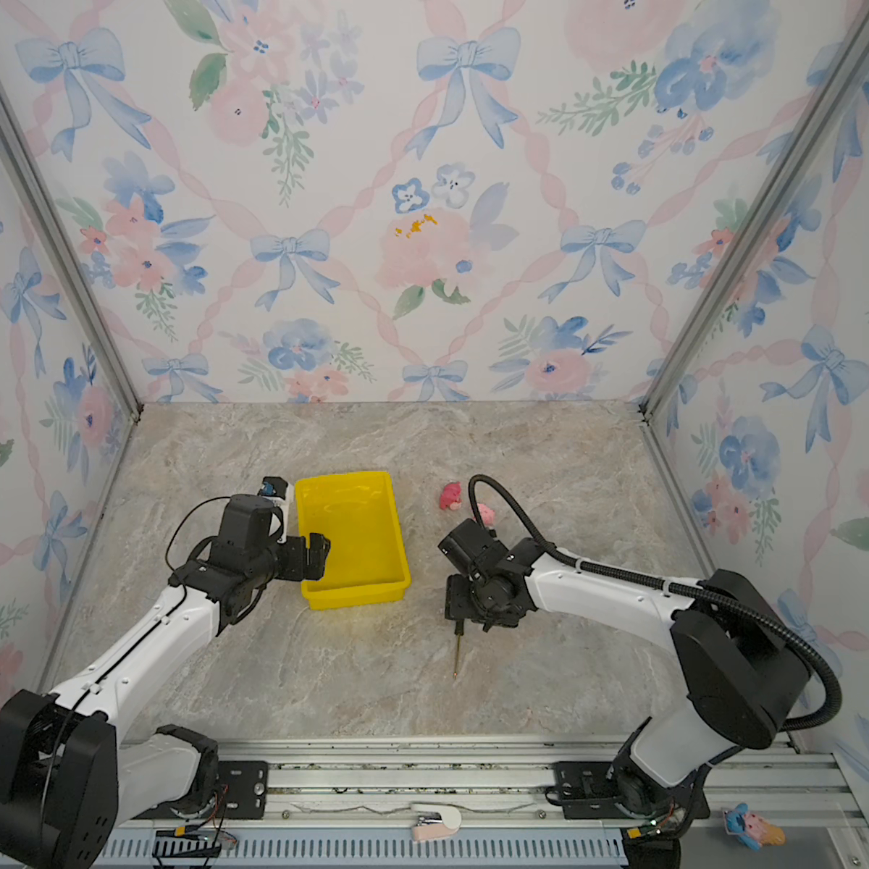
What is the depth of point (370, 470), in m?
1.120
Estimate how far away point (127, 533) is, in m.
1.026
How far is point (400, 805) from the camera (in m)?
0.749
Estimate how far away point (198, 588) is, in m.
0.596
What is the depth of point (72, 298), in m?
1.006
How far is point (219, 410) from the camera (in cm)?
122.0
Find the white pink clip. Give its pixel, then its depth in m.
(435, 821), 0.717 m
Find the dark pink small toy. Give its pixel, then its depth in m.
(451, 497), 1.030 m
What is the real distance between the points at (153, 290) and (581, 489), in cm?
92.5
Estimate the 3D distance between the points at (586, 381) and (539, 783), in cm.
81.6
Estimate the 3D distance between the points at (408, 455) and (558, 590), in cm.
58.0
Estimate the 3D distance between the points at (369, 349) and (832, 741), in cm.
99.0
